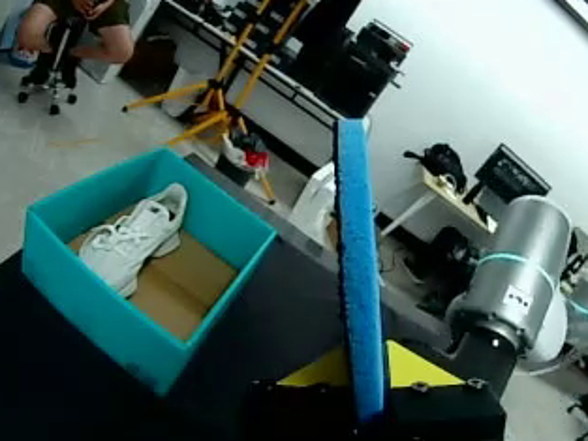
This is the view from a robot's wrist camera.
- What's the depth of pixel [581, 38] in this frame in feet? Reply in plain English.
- It's 7.4 ft away.
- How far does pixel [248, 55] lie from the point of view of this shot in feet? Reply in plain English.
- The camera is 8.8 ft from pixel [248, 55].
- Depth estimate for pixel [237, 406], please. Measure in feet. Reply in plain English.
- Roughly 1.9 ft from the viewpoint.
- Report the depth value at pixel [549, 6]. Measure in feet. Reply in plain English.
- Somewhere near 7.4 ft.
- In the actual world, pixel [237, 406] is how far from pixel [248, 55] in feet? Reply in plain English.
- About 8.4 ft apart.
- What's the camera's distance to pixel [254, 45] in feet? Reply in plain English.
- Pixel [254, 45] sits about 8.7 ft away.
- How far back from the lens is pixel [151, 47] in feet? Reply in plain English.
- The depth is 9.3 ft.
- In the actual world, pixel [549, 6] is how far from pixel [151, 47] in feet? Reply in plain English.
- I get 10.4 ft.
